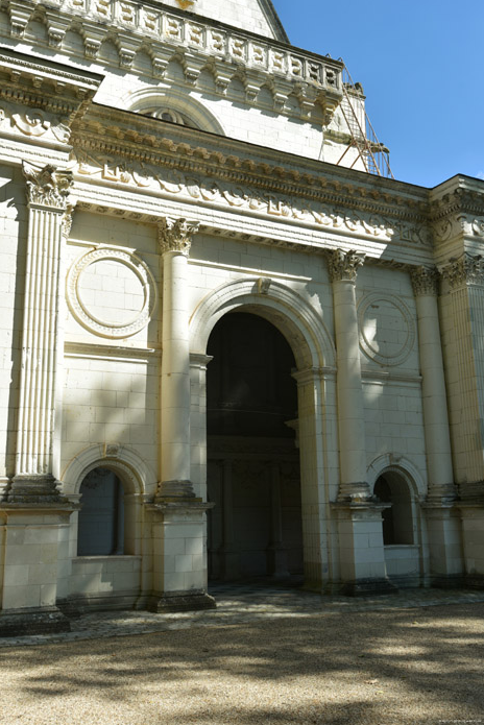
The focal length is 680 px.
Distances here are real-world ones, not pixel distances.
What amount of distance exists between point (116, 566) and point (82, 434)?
3002 mm

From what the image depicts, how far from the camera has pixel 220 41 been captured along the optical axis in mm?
20102

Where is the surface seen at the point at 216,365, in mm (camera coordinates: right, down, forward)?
(-919, 112, 24282)

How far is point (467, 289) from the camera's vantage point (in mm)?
19493

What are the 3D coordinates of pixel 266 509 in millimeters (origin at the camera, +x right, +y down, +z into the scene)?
(860, 5160, 23691)

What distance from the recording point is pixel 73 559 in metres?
14.4

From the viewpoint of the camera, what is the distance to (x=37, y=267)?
13.6 m

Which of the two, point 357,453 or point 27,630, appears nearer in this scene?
point 27,630

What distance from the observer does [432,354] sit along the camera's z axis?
19.8 m

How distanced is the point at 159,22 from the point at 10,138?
7892mm

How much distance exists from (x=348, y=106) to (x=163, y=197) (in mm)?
11950

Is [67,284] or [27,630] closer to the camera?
[27,630]

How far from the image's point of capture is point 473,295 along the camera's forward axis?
19.5 m

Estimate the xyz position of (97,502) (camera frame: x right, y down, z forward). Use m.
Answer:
(-4.32, 4.18, 20.18)

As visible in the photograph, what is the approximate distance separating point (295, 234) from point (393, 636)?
10687 millimetres

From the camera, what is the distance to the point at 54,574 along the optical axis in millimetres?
12428

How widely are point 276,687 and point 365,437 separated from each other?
1092cm

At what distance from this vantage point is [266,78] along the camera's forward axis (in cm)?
2041

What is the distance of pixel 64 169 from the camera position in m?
14.2

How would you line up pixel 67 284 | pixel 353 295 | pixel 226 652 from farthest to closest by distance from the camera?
pixel 353 295 > pixel 67 284 > pixel 226 652

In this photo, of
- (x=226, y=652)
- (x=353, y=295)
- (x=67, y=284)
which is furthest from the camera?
(x=353, y=295)

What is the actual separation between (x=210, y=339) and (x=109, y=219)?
8.96m
